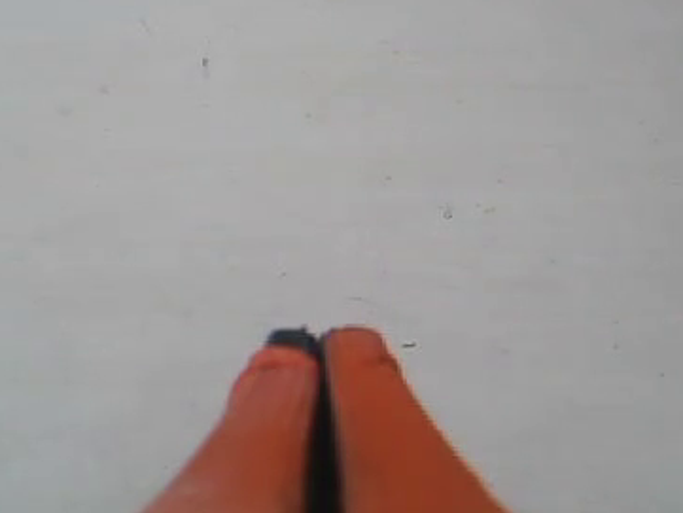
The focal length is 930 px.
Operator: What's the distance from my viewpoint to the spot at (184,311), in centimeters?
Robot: approximately 37.3 centimeters
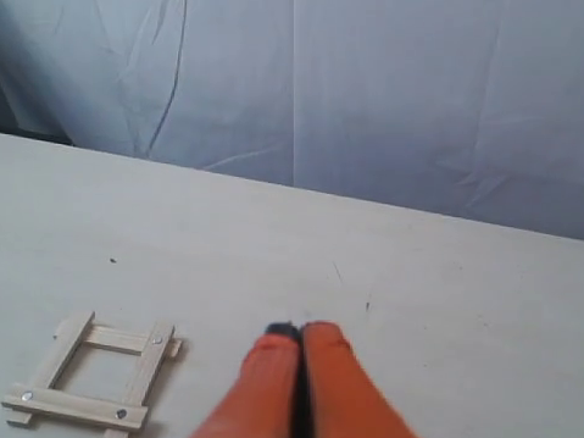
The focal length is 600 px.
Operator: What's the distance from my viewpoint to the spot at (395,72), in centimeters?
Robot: approximately 74.6 centimeters
